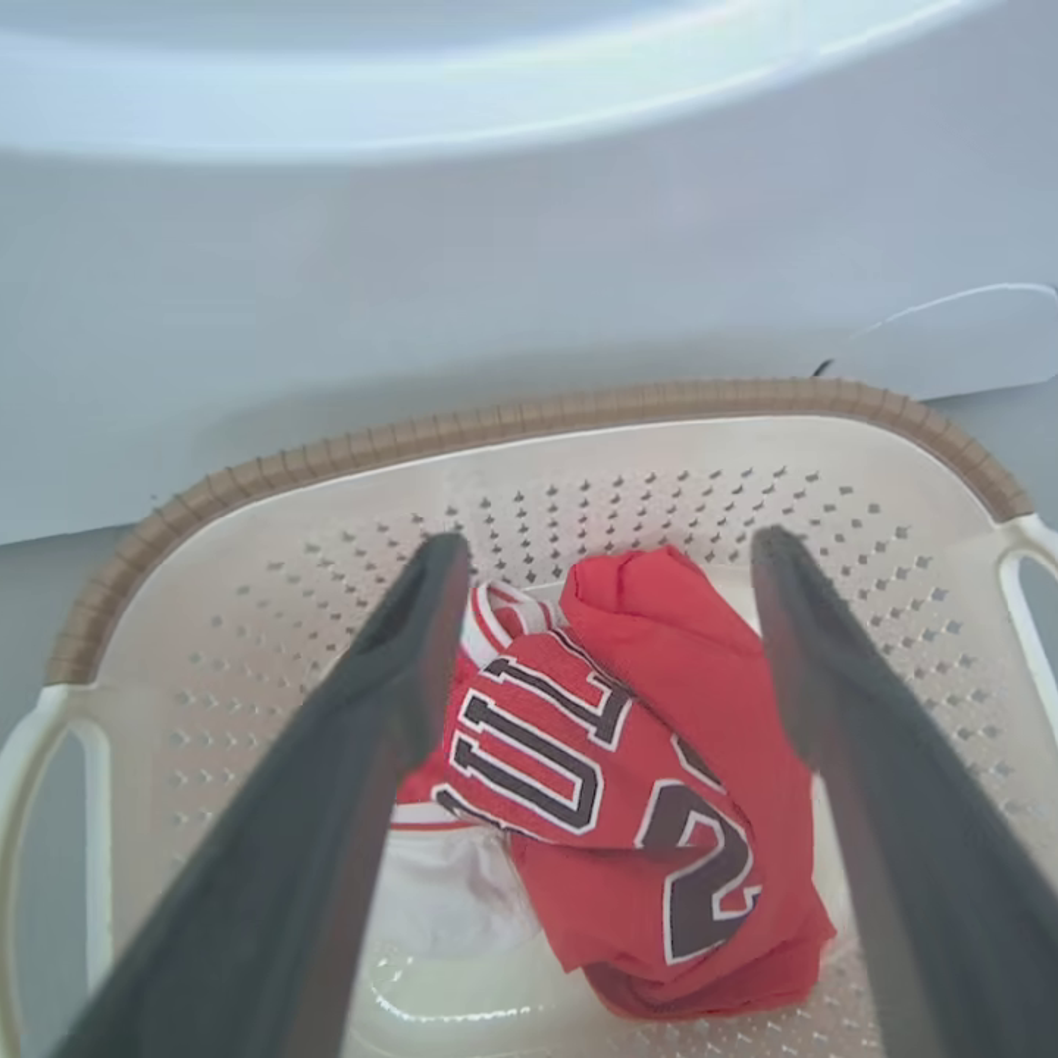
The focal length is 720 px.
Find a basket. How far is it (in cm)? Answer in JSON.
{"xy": [237, 589], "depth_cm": 25.7}
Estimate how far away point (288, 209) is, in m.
0.175
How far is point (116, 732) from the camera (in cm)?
21.3
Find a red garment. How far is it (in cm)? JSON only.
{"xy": [661, 832], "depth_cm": 26.1}
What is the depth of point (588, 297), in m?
0.229
